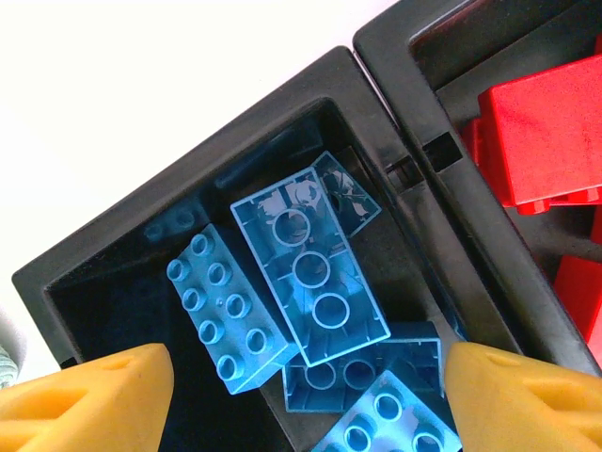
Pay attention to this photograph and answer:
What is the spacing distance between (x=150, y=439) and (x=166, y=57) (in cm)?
16.4

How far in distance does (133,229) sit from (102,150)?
0.361ft

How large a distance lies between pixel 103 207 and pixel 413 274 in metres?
0.159

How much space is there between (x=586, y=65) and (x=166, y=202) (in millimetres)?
128

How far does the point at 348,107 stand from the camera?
0.088 m

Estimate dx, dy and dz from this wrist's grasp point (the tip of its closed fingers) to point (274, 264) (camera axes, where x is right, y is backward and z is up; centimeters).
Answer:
(-1.1, -3.7, 2.1)

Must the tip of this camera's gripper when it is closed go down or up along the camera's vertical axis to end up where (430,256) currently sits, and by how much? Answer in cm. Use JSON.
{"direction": "up", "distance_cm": 2.7}

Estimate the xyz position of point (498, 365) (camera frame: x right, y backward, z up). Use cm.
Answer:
(4.1, -7.6, -2.9)

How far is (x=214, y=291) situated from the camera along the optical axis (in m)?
0.150

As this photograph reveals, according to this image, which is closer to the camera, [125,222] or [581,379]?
[581,379]

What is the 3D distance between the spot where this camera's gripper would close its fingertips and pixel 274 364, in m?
0.052

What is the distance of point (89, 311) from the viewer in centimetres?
12.1

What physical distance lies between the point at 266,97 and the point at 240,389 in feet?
0.347

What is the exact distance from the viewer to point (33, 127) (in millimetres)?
198

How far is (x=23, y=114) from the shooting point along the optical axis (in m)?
0.199

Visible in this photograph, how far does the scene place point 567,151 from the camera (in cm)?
11.1

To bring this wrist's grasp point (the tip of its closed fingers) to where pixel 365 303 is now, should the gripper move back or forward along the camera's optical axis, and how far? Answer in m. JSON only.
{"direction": "forward", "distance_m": 0.035}

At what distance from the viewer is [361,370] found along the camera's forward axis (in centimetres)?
14.8

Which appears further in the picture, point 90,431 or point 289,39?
point 289,39

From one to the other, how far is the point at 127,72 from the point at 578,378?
209 mm

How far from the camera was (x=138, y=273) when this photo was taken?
14.9 centimetres

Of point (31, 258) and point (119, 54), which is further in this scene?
point (31, 258)

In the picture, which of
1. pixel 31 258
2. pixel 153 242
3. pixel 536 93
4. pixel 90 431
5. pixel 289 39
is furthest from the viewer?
pixel 31 258

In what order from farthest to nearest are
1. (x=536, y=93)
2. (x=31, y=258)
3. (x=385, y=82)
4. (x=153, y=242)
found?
(x=31, y=258) > (x=153, y=242) > (x=536, y=93) > (x=385, y=82)

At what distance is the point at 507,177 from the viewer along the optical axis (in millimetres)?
117

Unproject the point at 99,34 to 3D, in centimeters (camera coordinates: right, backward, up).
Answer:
(-10.2, -18.5, 9.6)

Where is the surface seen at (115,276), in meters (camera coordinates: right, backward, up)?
(-0.070, -0.137, -0.019)
